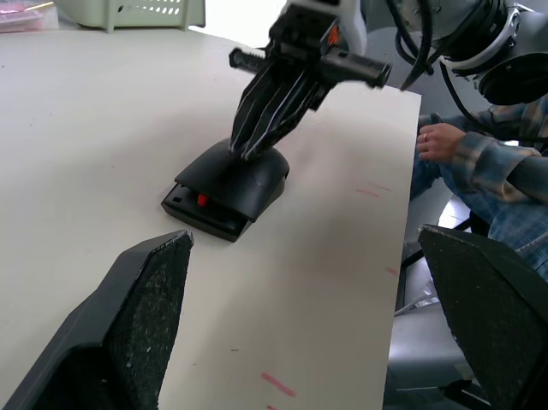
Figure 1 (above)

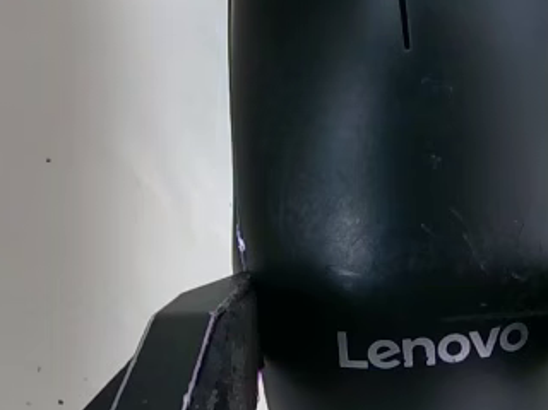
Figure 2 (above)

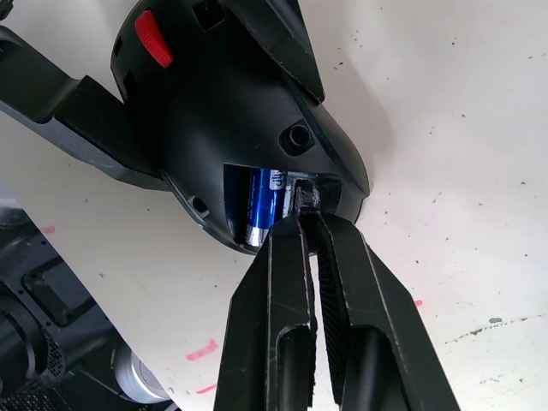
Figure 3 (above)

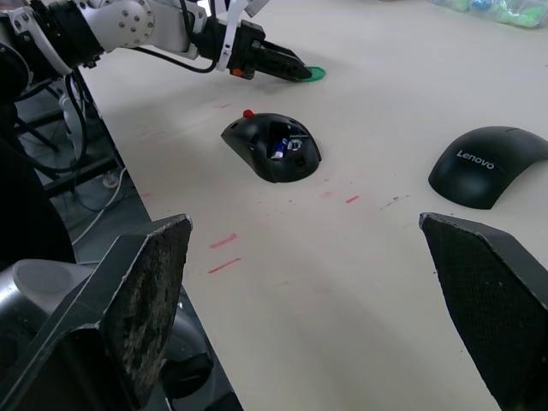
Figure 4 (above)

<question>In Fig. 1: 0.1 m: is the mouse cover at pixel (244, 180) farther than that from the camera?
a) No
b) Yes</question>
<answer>b</answer>
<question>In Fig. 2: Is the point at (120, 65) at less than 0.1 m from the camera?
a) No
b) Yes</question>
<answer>a</answer>
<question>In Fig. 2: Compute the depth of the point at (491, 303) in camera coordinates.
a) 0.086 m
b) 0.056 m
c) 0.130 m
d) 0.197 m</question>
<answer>a</answer>
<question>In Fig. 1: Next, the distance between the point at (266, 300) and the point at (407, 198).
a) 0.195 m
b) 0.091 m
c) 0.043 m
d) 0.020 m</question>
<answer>a</answer>
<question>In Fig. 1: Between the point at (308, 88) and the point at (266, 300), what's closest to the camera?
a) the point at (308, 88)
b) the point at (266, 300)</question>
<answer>b</answer>
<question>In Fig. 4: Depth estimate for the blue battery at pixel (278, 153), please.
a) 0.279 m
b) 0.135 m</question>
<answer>a</answer>
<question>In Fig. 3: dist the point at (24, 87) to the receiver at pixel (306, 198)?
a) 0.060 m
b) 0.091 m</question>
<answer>b</answer>
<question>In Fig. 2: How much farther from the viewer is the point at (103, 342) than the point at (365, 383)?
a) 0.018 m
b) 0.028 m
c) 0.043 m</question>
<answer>c</answer>
